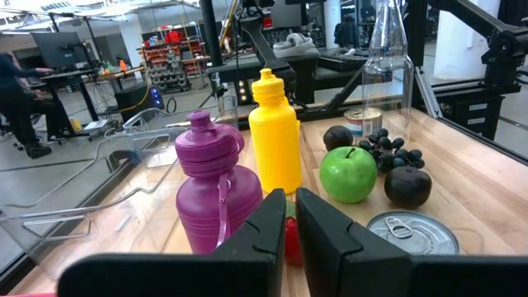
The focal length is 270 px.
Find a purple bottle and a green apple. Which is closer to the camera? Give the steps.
Purple bottle: at (219, 196), depth ≈ 19.6 cm
Green apple: at (347, 168), depth ≈ 36.0 cm
Comparison: 19.6 < 36.0
Answer: purple bottle
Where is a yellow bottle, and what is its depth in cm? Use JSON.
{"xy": [274, 123], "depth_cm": 38.1}
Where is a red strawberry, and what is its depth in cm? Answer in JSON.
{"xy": [292, 246], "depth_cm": 28.5}
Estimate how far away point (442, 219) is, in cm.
33.1
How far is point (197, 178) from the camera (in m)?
0.198
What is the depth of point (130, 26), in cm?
467.4
